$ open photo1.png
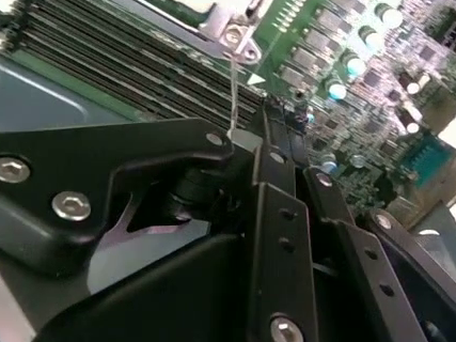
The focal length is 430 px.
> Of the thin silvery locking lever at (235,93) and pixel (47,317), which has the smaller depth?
pixel (47,317)
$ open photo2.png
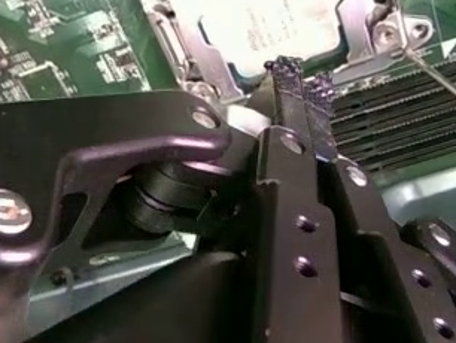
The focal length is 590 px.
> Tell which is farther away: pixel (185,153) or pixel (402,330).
pixel (185,153)
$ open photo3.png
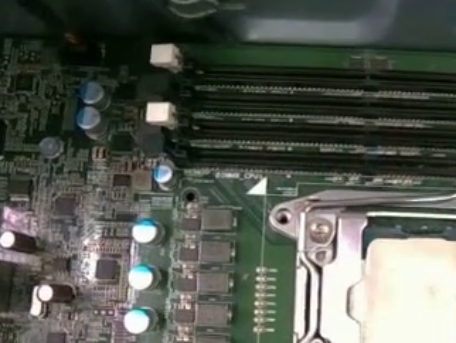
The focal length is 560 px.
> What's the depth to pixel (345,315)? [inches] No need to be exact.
7 inches
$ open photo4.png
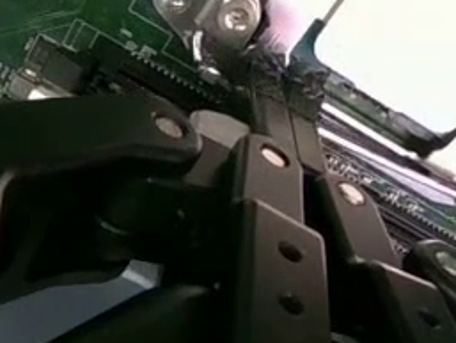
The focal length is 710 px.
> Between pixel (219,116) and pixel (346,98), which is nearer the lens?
pixel (219,116)
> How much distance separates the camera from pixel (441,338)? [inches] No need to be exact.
4 inches
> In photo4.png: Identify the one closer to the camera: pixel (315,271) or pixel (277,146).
pixel (315,271)
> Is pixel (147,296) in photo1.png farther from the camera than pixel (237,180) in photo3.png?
no
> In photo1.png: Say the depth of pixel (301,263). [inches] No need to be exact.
3 inches
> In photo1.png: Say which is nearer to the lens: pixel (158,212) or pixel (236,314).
pixel (236,314)
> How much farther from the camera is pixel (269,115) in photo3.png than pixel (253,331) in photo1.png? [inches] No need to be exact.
5 inches
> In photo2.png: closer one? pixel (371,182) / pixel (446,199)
pixel (371,182)
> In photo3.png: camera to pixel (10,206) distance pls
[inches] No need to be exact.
8 inches
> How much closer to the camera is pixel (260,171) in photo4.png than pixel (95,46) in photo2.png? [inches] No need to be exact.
4 inches
